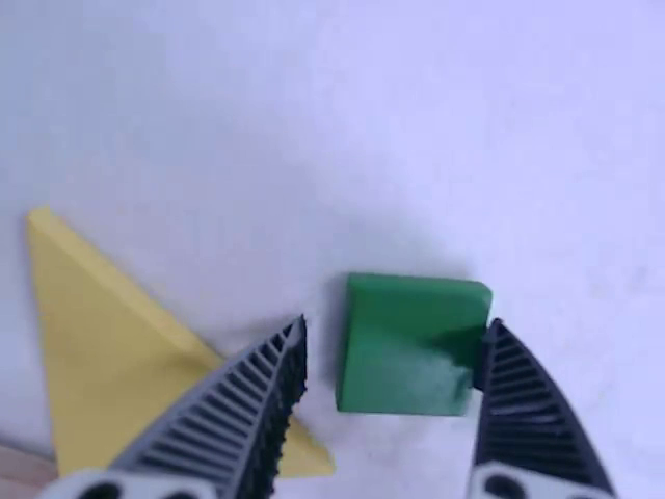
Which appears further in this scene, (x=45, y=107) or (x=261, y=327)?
(x=261, y=327)

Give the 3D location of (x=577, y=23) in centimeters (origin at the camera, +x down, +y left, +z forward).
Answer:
(-5.1, -6.0, 11.1)

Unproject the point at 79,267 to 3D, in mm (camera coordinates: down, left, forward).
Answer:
(6, 57, 112)

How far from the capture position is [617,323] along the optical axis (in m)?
0.14

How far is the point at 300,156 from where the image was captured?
11.4cm

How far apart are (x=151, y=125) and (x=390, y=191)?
0.06m

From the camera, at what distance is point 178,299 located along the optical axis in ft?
0.41

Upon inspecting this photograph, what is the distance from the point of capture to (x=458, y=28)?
0.11 meters

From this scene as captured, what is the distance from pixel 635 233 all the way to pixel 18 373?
0.17 m

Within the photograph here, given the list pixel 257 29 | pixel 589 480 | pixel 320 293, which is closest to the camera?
pixel 589 480

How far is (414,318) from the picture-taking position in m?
0.12

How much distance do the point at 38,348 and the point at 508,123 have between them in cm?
13.3

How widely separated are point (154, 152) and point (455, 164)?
0.241 feet

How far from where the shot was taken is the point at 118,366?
121 millimetres

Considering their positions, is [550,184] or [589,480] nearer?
[589,480]

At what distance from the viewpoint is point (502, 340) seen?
113 millimetres

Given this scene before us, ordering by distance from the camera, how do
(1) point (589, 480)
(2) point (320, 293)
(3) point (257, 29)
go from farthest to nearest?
(2) point (320, 293), (3) point (257, 29), (1) point (589, 480)

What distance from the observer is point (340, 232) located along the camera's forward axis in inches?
4.74

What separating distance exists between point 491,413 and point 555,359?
0.06 metres

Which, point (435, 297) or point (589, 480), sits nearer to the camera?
point (589, 480)

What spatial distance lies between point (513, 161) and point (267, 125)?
0.06 metres

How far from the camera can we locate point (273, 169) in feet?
0.37

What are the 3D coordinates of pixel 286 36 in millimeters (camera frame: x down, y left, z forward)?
(-46, 8, 106)
